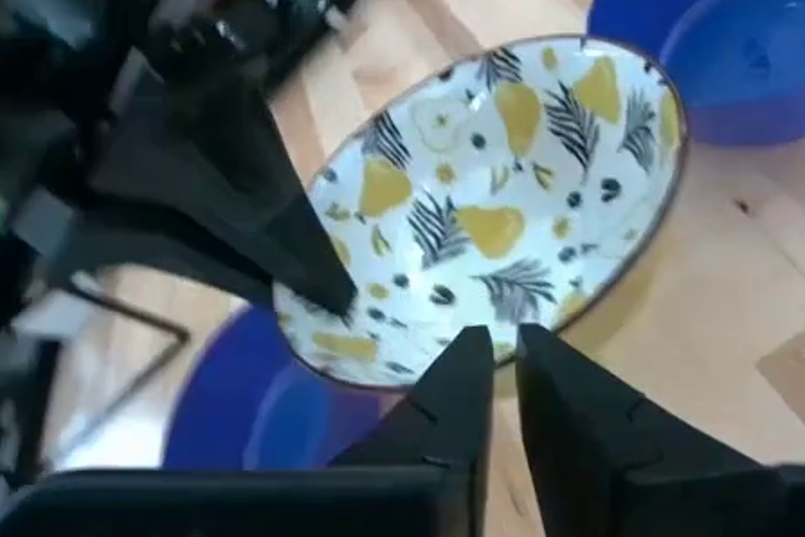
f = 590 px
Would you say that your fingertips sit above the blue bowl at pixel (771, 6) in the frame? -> no
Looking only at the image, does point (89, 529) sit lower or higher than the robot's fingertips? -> lower
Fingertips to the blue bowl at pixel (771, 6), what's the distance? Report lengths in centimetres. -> 21.5 cm
